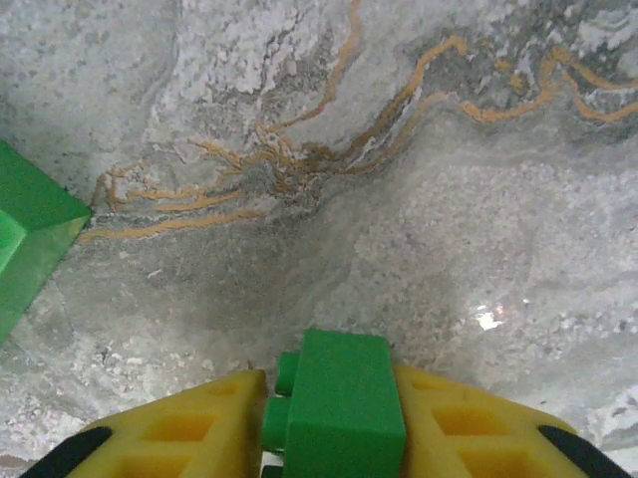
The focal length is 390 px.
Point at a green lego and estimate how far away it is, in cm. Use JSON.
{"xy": [335, 423], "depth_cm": 6.7}
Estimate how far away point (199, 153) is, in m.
0.083
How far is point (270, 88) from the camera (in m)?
0.079
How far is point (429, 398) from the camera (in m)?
0.073
